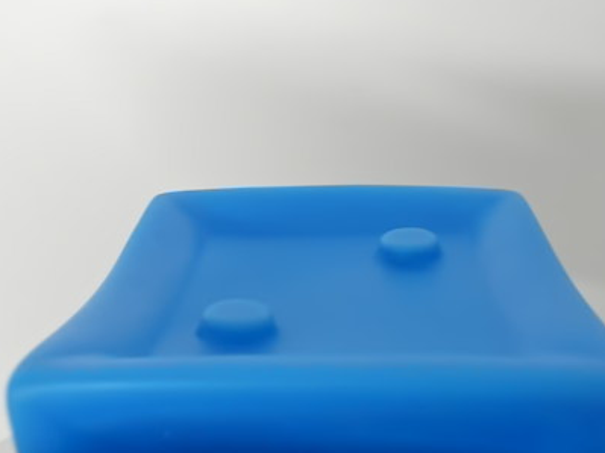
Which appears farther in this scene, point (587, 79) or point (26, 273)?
point (26, 273)

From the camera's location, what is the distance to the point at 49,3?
8.65 inches

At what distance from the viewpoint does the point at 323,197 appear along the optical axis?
0.107 metres

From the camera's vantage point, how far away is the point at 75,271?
9.72 inches

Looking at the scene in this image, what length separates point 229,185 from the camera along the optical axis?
0.768 feet

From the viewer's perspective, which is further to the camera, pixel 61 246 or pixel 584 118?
pixel 61 246

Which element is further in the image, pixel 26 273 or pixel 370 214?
pixel 26 273

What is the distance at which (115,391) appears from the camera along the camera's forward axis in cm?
7.2

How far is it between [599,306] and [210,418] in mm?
197

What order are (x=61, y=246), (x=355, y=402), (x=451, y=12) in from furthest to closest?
(x=61, y=246) > (x=451, y=12) > (x=355, y=402)

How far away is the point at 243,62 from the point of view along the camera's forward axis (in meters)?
0.222

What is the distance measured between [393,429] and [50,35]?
186mm

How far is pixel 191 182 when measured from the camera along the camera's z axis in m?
0.234

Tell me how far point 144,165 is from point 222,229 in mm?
136

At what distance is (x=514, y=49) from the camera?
0.216 m

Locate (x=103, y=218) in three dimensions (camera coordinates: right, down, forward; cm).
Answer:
(-6.1, -0.3, 24.0)

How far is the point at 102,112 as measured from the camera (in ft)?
0.752

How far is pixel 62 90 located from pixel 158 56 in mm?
30

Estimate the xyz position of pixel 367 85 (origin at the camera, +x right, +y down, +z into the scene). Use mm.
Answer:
(19, -41, 222)

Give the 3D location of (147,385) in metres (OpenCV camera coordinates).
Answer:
(-0.014, 0.014, 0.072)

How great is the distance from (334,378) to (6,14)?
188mm

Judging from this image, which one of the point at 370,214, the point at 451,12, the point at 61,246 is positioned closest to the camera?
the point at 370,214

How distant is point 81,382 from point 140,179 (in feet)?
0.551
